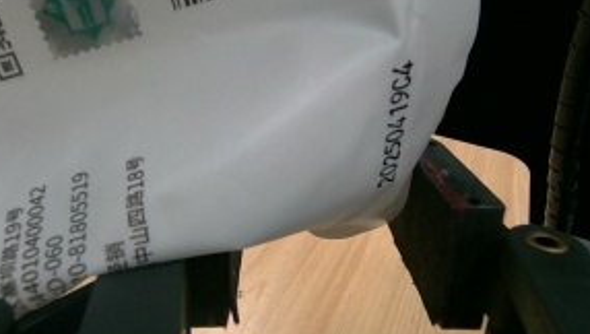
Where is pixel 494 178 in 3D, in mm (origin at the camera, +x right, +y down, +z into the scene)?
(154, 8, 354)

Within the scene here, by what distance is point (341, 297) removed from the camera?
0.808 ft

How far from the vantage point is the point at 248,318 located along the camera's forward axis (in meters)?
0.23

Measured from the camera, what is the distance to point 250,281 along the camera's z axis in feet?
0.82

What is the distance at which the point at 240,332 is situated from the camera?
222 millimetres

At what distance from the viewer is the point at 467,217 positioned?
0.07m

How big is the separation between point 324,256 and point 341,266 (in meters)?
0.01

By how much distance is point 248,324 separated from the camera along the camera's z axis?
8.92 inches

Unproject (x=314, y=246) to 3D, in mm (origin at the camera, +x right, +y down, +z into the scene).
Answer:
(12, 48, 277)

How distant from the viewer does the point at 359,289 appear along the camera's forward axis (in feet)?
0.83

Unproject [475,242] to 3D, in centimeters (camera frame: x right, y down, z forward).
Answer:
(2.9, 1.2, 7.4)

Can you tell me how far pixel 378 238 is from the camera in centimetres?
28.8

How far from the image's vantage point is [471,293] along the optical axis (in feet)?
0.26
